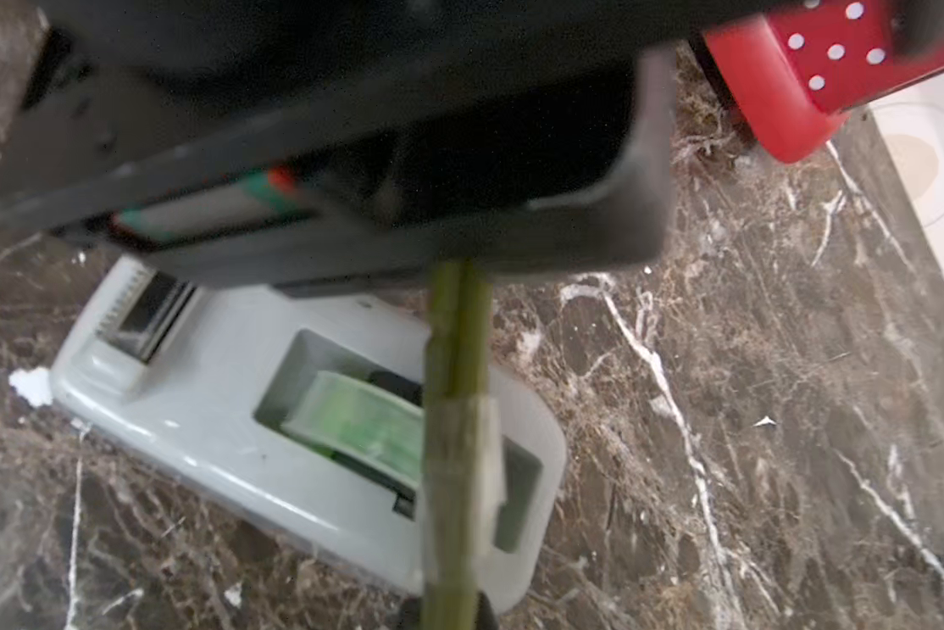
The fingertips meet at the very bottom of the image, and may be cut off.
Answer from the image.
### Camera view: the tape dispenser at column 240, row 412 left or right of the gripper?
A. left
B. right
A

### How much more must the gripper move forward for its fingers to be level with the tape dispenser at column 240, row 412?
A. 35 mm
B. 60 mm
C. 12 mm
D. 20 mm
A

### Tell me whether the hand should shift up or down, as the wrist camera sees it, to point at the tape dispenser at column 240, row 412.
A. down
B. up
B

